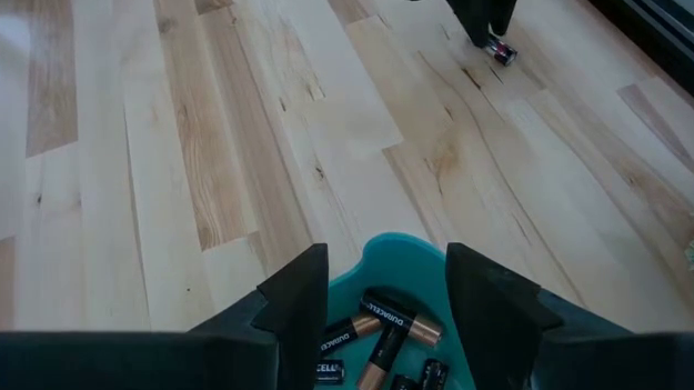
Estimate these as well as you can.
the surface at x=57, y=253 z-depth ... 10.7 in
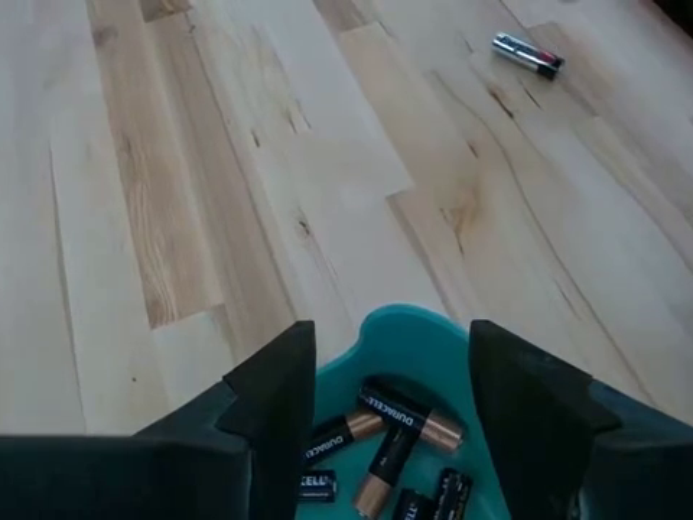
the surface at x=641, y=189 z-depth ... 10.8 in
